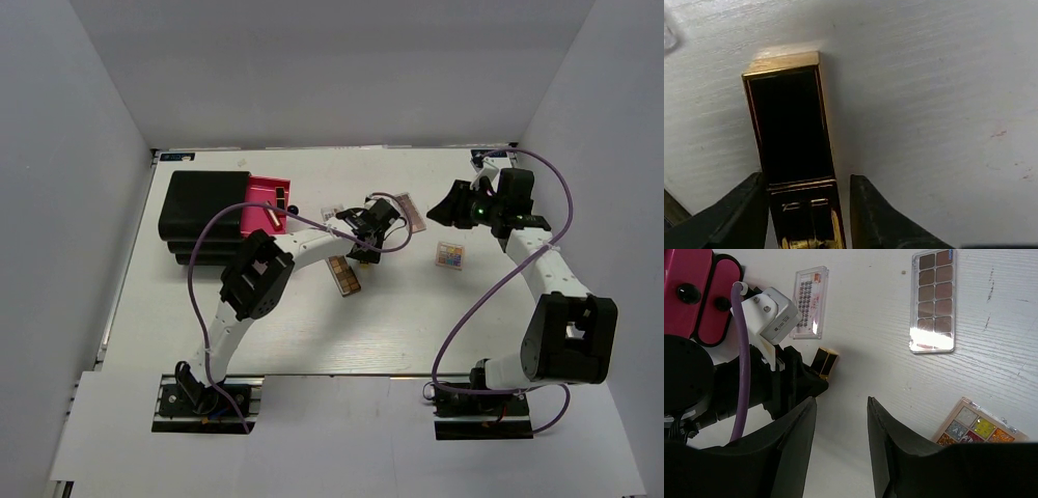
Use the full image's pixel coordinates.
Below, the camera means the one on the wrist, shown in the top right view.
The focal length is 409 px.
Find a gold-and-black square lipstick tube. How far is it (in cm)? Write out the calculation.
Position in the image: (793, 125)
Edges: (762, 169), (832, 159)
Span in the image = √((832 − 762)² + (169 − 159)²) = 71 px
Real span ≈ 2.2 cm
Depth = focal length × real span ÷ span in the image = 409 × 2.2 ÷ 71 = 12.7 cm
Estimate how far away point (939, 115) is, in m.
0.143
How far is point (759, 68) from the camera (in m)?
0.124
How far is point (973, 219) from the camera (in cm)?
15.8
